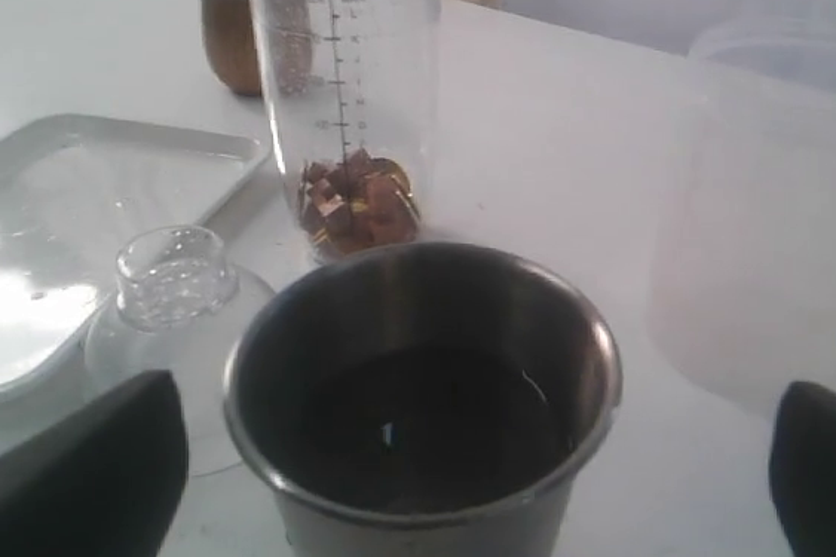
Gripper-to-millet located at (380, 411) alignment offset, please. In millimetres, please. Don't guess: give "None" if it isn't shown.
None
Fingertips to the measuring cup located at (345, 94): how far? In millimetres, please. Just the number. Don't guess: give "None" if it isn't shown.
247
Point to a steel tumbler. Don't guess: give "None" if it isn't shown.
(423, 554)
